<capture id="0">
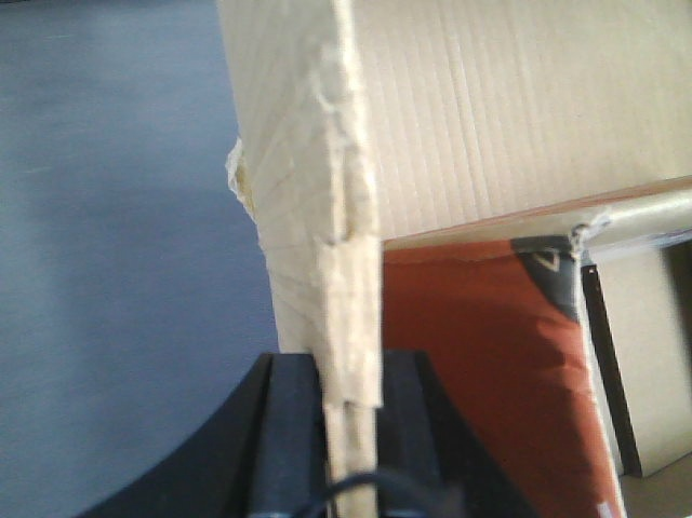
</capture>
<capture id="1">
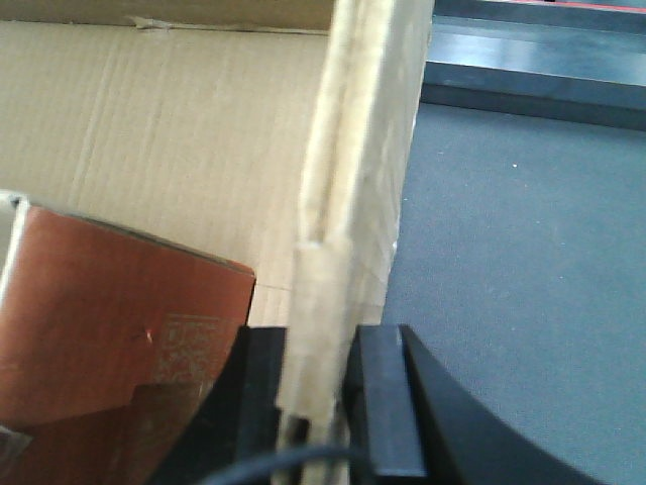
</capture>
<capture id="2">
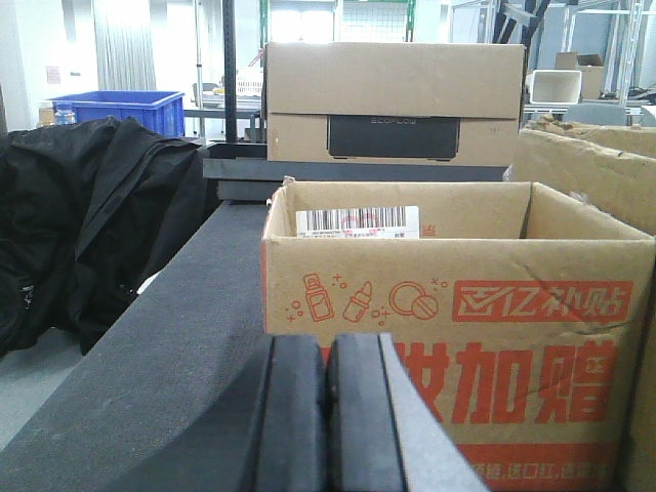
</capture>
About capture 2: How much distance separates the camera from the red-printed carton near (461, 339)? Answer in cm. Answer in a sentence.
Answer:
The red-printed carton near (461, 339) appears at a camera distance of 26.5 cm.
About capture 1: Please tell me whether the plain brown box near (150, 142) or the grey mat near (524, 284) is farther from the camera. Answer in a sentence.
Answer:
Of the plain brown box near (150, 142) and the grey mat near (524, 284), the more distant from the viewpoint is the grey mat.
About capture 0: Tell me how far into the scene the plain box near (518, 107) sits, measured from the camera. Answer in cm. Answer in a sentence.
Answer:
Seen from the camera, the plain box near (518, 107) lies at a depth of 30.1 cm.
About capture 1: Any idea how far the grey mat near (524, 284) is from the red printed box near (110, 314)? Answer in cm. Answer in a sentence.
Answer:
distance from the grey mat near (524, 284) to the red printed box near (110, 314) is roughly 52.8 cm
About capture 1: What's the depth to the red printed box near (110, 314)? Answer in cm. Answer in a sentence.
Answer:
The image puts the red printed box near (110, 314) at a depth of 14.5 cm.
